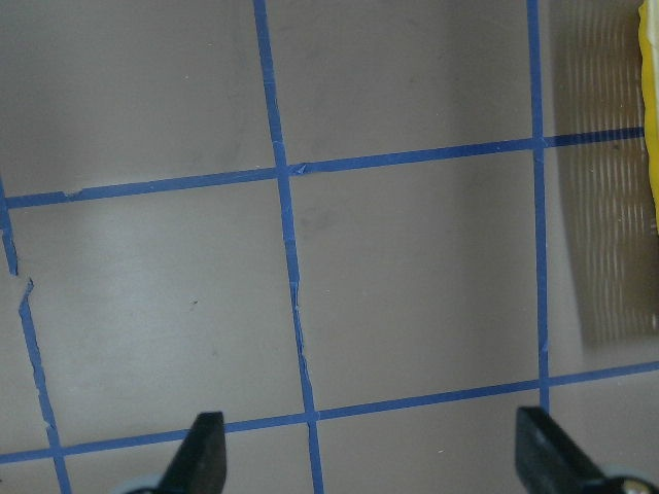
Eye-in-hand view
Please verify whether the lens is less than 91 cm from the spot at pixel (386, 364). Yep.
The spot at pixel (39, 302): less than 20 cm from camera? Nope.
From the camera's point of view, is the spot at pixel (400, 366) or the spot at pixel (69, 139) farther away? The spot at pixel (400, 366).
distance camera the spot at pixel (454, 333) ~47.3 cm.
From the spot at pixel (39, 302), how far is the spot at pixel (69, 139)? ~15.0 cm.
